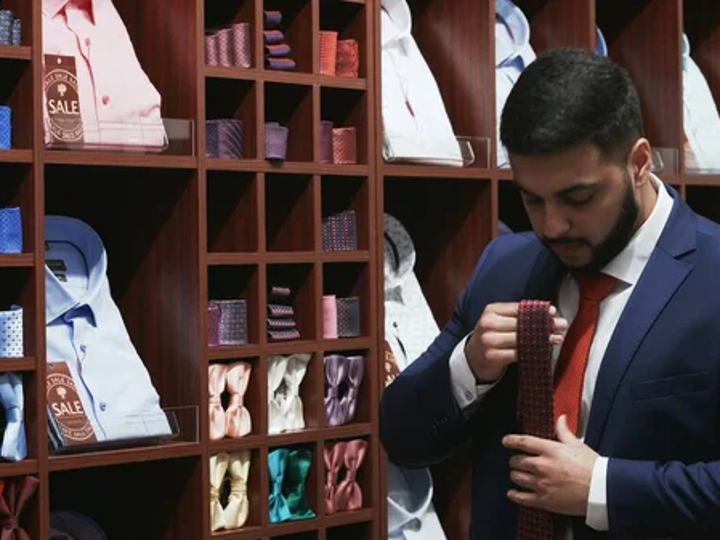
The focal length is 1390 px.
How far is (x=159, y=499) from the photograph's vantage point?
10.7 feet

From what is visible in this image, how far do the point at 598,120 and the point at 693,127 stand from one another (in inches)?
97.9

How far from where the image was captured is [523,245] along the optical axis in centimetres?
224

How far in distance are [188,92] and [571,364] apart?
4.54 ft

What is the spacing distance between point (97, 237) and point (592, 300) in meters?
1.49

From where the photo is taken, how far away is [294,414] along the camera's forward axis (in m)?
3.33

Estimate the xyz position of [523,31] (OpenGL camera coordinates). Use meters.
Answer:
(0.46, 0.67, -3.89)

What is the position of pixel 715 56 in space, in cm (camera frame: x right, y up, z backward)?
(116, 70, -448)

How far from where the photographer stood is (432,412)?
6.93 feet

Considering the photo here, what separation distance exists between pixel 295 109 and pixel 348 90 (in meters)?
0.15

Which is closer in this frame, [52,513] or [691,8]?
[52,513]

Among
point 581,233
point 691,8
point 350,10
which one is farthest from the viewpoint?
point 691,8

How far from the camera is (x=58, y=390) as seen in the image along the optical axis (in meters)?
2.96

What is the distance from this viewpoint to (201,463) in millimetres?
3121

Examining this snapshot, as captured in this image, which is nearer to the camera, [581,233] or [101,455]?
[581,233]

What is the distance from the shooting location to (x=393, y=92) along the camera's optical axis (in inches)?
140

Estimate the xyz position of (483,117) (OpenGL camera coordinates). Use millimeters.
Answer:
(329, 406, -3680)

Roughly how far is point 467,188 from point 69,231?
1.09 m

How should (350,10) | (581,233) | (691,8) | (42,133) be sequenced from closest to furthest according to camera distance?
(581,233) → (42,133) → (350,10) → (691,8)

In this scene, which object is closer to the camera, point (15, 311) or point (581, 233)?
point (581, 233)

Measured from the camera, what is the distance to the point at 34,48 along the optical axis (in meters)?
2.87

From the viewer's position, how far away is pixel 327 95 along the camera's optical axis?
349 cm

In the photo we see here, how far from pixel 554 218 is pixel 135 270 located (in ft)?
5.32
